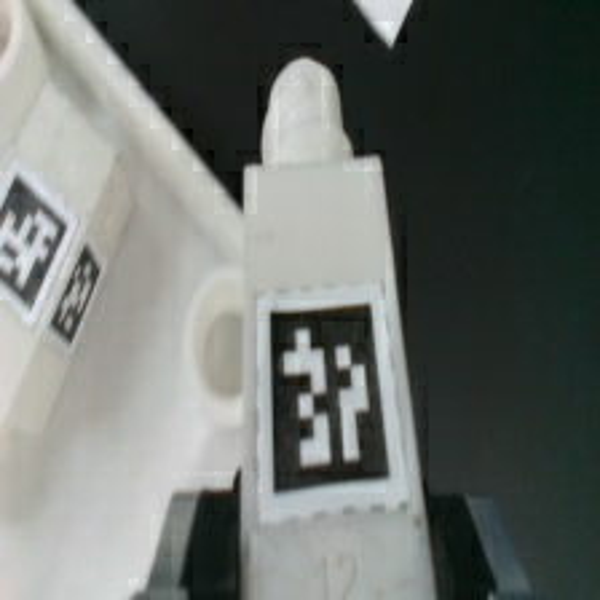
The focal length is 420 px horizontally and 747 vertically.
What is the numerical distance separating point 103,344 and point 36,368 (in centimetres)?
3.0

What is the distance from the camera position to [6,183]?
144mm

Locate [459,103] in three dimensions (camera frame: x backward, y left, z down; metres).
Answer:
(-0.216, -0.079, -0.055)

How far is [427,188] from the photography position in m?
0.21

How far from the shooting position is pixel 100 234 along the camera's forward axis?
15.8cm

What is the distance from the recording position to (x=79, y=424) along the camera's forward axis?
6.52 inches

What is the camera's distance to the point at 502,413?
199mm

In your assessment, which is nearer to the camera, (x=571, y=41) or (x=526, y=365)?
(x=526, y=365)

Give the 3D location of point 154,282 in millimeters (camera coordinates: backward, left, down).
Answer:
(-177, 63, -3)

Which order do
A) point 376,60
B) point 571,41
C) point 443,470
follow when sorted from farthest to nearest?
point 571,41
point 376,60
point 443,470

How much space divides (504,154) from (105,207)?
0.614ft

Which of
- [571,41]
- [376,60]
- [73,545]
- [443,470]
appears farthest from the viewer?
[571,41]

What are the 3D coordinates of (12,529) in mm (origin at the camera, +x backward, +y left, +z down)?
(-157, 109, 49)

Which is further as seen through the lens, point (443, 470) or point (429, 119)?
point (429, 119)

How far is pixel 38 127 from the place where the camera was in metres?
0.15

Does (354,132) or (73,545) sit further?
(354,132)

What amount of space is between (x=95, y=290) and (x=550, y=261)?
0.695 ft

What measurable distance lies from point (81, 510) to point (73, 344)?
0.118 ft

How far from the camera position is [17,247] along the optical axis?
0.465ft

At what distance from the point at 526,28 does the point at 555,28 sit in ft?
0.06

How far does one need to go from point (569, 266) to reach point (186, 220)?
18.8cm

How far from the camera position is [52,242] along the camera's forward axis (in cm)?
14.3

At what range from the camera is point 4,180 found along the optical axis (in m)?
0.14
